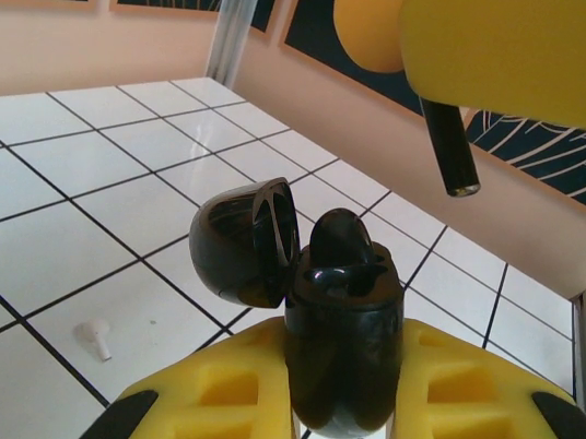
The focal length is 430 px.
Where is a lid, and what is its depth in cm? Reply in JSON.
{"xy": [243, 234], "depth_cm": 7.0}
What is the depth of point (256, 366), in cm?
6.9
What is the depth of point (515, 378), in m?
0.065
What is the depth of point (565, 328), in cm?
54.0
